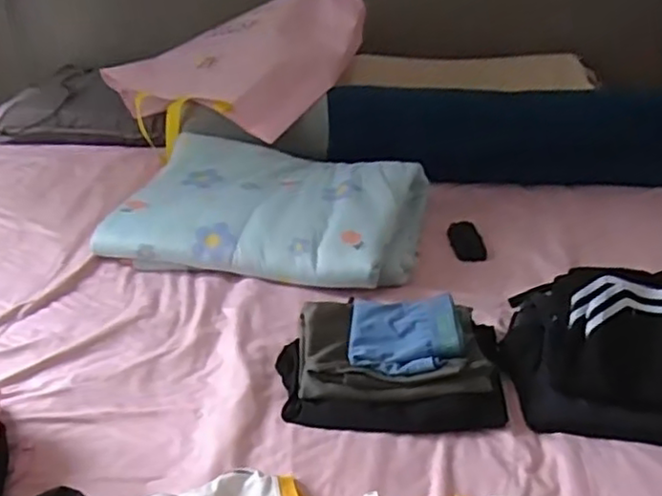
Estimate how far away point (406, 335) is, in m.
0.853
